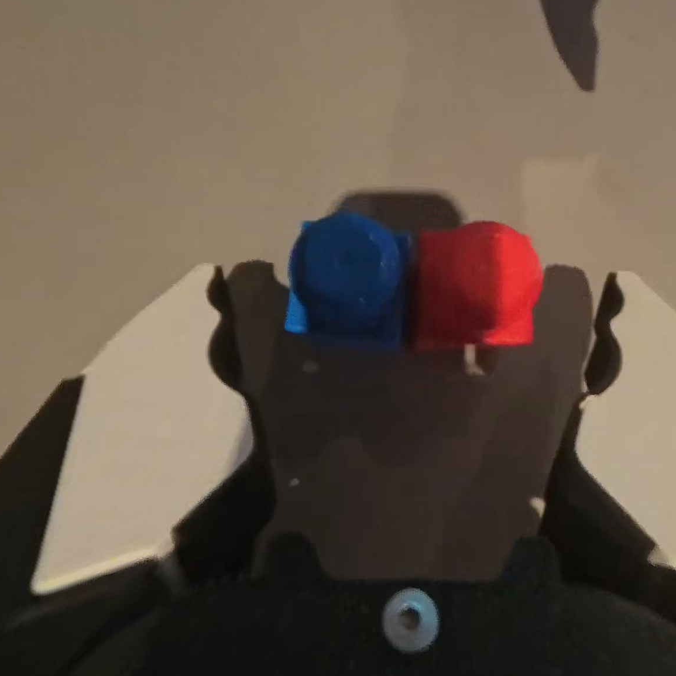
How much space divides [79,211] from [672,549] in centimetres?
19.5

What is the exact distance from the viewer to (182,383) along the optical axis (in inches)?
3.53

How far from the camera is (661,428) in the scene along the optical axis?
0.070m

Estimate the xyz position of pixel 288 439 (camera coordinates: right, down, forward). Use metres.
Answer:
(-0.015, 0.033, 0.165)

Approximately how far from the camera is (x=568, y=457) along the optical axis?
69 mm

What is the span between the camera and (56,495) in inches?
2.92

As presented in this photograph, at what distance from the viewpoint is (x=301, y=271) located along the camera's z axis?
0.111 meters

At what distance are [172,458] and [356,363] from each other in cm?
9.3

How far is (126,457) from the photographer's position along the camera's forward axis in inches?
3.08

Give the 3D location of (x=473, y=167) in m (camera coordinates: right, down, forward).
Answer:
(0.051, -0.064, 0.165)

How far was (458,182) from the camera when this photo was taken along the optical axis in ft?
0.543

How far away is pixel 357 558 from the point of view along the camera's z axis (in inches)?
6.26

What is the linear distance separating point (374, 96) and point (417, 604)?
169mm

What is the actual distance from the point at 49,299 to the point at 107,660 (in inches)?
6.02

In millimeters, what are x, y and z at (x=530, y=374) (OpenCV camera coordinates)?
(67, 13, 157)

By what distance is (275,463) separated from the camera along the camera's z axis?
165 millimetres
